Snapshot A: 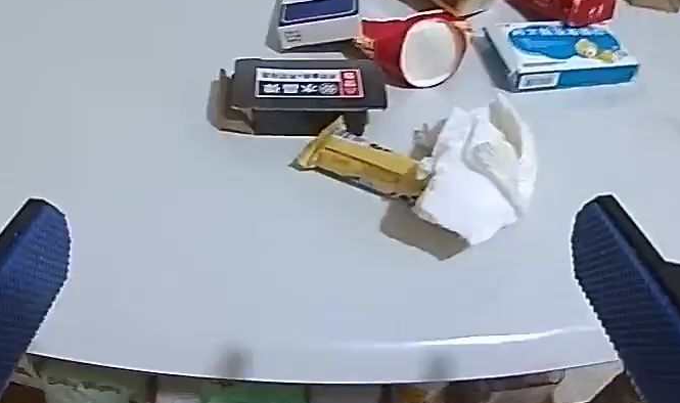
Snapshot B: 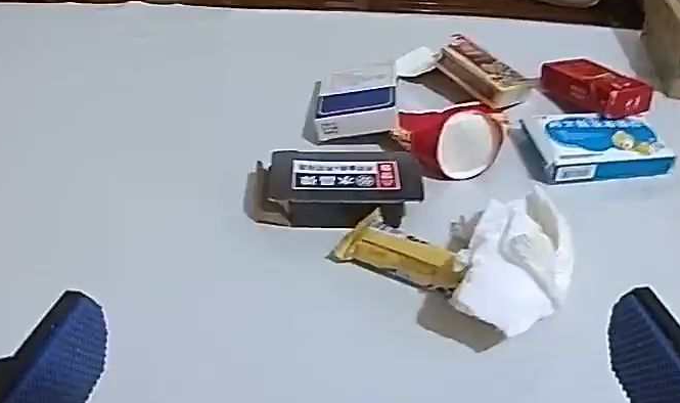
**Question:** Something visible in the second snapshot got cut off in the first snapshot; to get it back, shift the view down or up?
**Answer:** up

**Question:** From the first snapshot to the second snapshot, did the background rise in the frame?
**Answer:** no

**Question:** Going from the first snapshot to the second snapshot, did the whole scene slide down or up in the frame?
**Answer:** down

